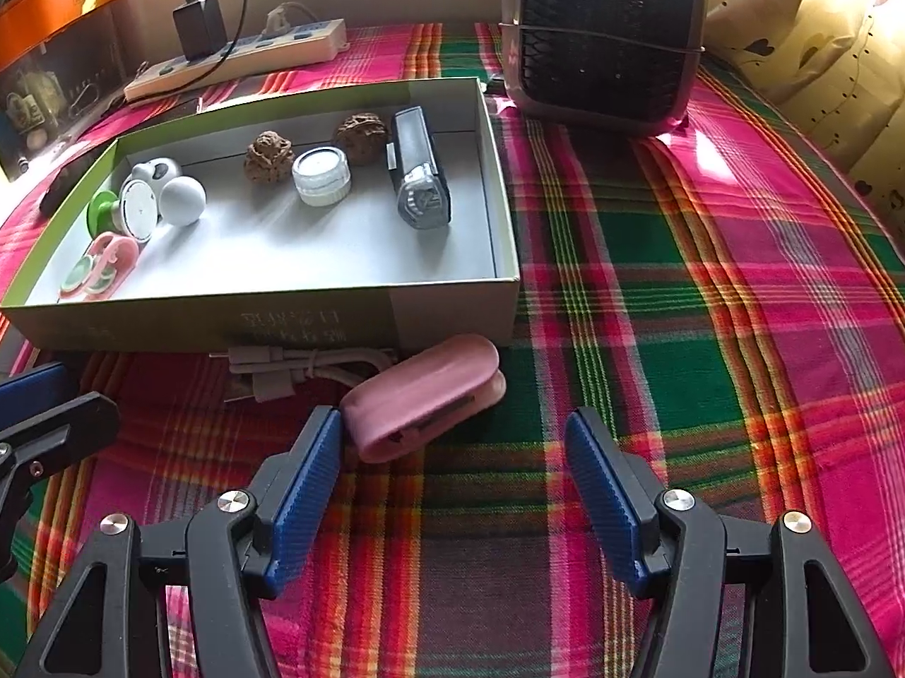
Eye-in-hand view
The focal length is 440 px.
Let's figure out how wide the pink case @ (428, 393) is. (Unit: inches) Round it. Approximately 1in.
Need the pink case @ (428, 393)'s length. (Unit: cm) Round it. About 5cm, I think.
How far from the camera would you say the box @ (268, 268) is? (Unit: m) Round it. It's 0.17m away.
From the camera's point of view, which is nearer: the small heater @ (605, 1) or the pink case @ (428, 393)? That's the pink case.
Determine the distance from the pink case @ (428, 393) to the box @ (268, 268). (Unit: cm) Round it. Around 10cm.
